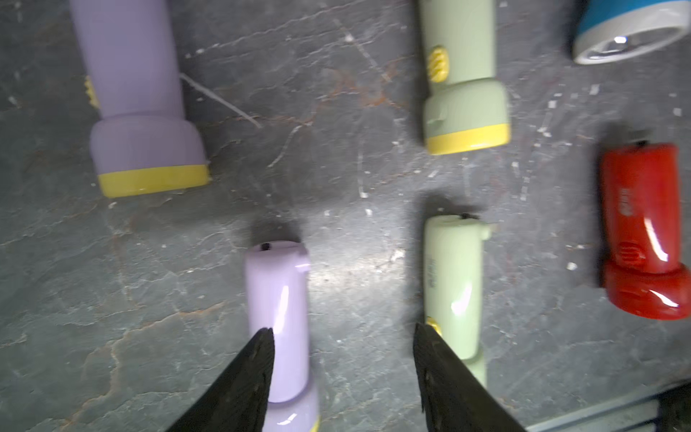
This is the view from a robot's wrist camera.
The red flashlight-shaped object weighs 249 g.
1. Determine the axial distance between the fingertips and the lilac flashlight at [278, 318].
Approx. 3.8 centimeters.
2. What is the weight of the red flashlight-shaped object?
249 g
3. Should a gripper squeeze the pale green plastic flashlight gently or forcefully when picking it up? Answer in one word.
Gently
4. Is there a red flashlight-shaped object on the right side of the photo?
Yes, a red one lies on the right side.
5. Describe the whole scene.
Several plastic flashlight-shaped objects in purple, pale green and red lie on a dark grey, marble-patterned surface. Part of a blue and white object shows in the top right corner. Two dark gripper fingers reach in from the bottom edge.
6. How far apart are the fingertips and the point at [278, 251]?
Approx. 6.7 centimeters.
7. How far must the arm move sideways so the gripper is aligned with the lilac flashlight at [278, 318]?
4.0 centimeters left.
